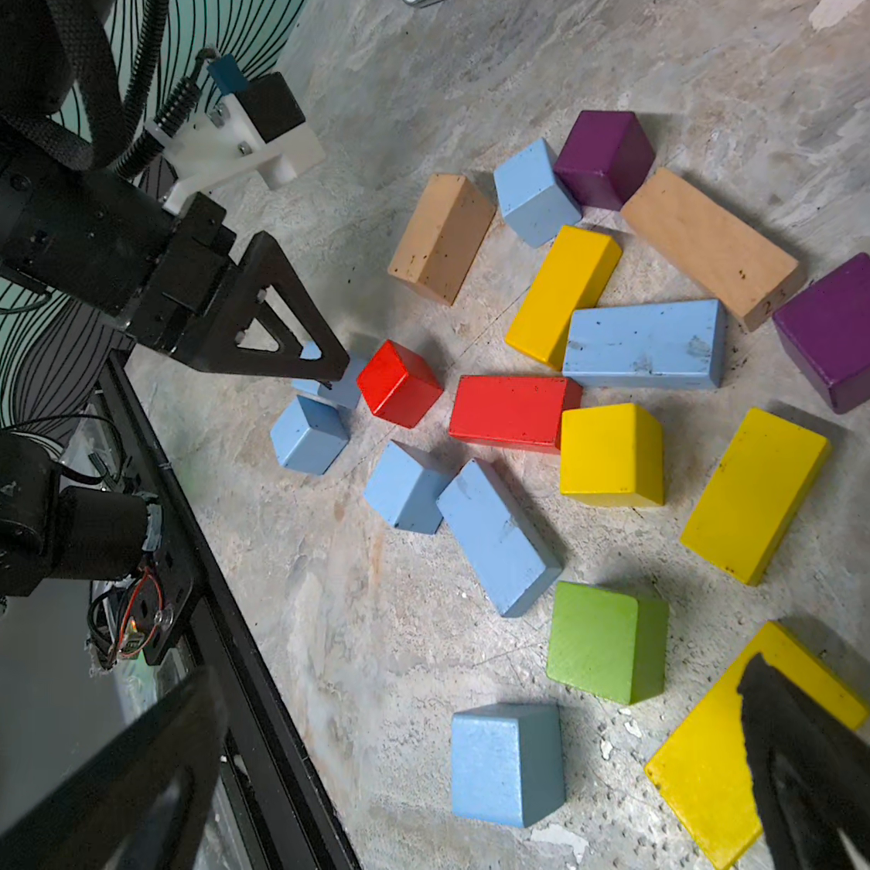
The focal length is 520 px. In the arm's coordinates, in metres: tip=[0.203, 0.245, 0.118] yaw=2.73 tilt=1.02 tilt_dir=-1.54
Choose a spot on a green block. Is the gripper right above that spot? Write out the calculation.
Green block: at (605, 641)
Spot straight below the gripper: (638, 678)
Error right in the picture ≈ -0.008 m
Error up in the picture ≈ 0.010 m
Picture right, in the arm's axes = (cos(yaw), sin(yaw)) = (cos(2.73), sin(2.73)) = (-0.916, 0.400)
Picture up, in the arm's axes = (-sin(yaw), cos(yaw)) = (-0.400, -0.916)
Move = error right × picture right + error up × picture up = -0.008 × (-0.916, 0.400) + 0.010 × (-0.400, -0.916) = (0.003, -0.012) m
Target = tip + move = (0.203, 0.245) + (0.003, -0.012) = (0.206, 0.233) m
Length of the move = √(0.003² + (-0.012)²) = 0.012 m
Lined up (within 0.02 m)? 0.012 < 0.02, so yes
